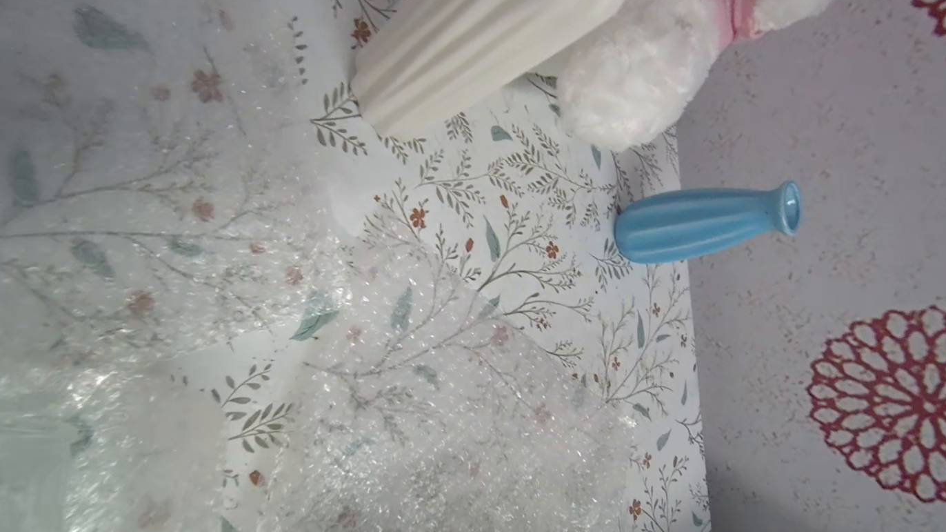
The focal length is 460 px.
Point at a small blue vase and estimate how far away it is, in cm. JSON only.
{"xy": [677, 225], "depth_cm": 39.1}
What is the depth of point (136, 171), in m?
0.214
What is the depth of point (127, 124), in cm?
21.3
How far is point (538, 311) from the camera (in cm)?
37.4
